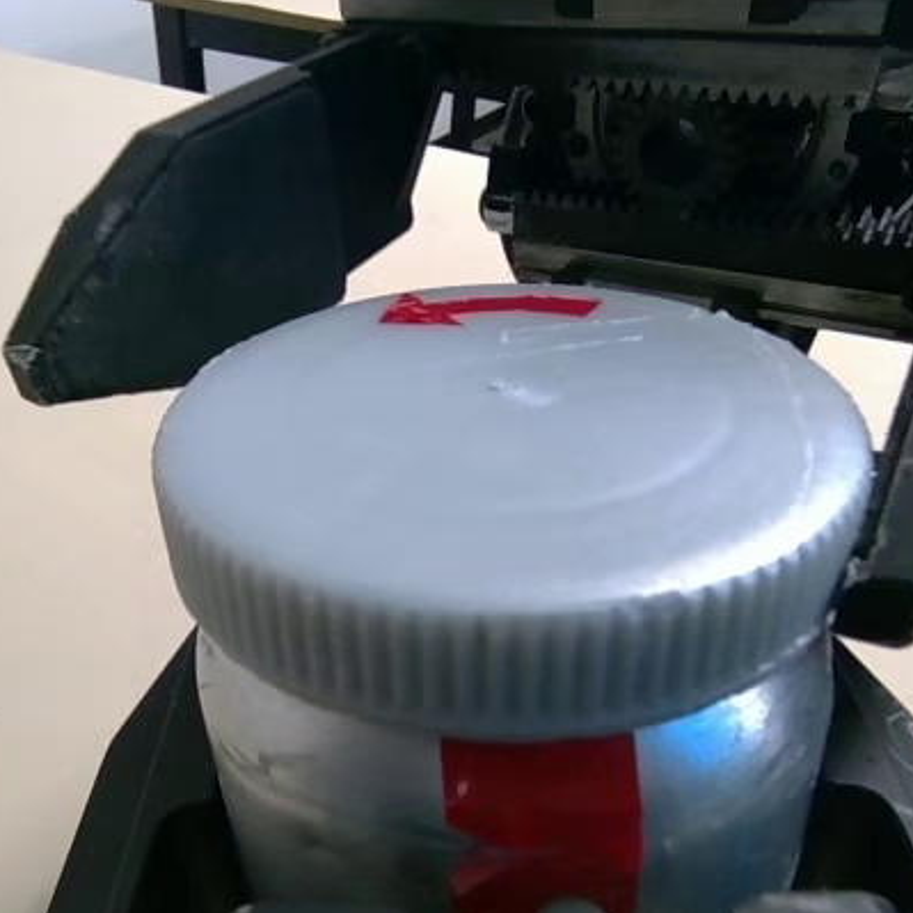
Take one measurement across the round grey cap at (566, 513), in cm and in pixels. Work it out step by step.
Actual size ≈ 5.2 cm
Endpoints: (161, 513), (861, 513)
Size in the image = 861 - 161 = 700 px
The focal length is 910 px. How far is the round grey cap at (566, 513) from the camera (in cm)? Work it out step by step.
Distance = focal length × actual size / size in the image = 910 × 5.2 / 700 = 6.8 cm
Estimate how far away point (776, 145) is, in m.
0.136
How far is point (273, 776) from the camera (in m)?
0.073
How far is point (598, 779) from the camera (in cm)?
6.6
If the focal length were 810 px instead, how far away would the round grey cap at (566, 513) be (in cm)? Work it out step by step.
Distance = focal length × actual size / size in the image = 810 × 5.2 / 700 = 6.0 cm
